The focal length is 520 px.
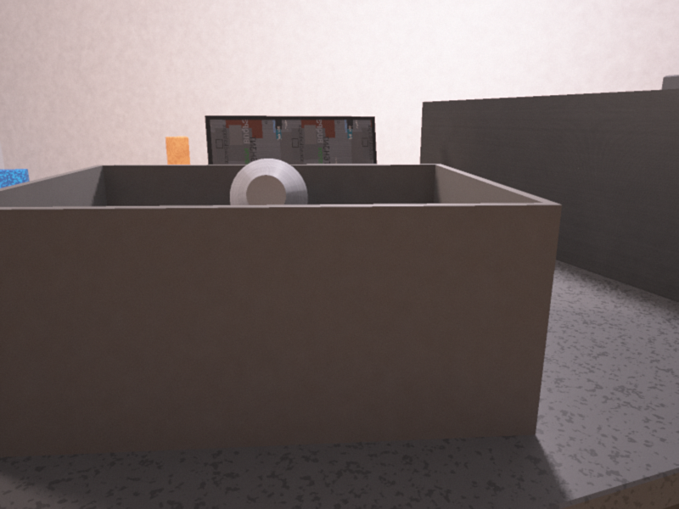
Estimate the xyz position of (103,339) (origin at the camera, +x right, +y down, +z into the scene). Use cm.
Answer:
(-15.3, 5.5, 33.8)

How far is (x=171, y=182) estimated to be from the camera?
60.1 centimetres

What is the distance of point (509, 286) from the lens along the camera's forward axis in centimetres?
35.0

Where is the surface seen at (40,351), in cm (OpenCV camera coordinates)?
(-19.3, 6.3, 33.7)

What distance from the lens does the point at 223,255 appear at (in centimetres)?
33.0

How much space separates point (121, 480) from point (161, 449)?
0.035 metres

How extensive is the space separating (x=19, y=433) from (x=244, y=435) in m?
0.150

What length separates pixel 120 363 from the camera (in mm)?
343

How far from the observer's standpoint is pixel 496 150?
38.31 inches

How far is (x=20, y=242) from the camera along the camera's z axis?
1.043ft

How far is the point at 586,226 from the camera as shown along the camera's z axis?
2.574 feet

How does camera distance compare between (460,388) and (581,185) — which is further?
(581,185)

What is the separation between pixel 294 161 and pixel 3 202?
0.722m

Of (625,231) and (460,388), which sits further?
(625,231)

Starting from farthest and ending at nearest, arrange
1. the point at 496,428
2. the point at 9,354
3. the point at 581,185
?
1. the point at 581,185
2. the point at 496,428
3. the point at 9,354

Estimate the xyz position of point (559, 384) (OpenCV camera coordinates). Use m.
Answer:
(0.192, 0.113, 0.453)

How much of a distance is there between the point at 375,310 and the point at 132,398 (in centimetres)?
17.3

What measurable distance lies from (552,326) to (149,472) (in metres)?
0.438

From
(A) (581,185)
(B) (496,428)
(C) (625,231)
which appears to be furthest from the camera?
(A) (581,185)

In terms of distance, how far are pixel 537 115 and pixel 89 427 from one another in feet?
2.600

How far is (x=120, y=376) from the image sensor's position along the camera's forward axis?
1.133 ft

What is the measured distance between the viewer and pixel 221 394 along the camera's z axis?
0.354 m
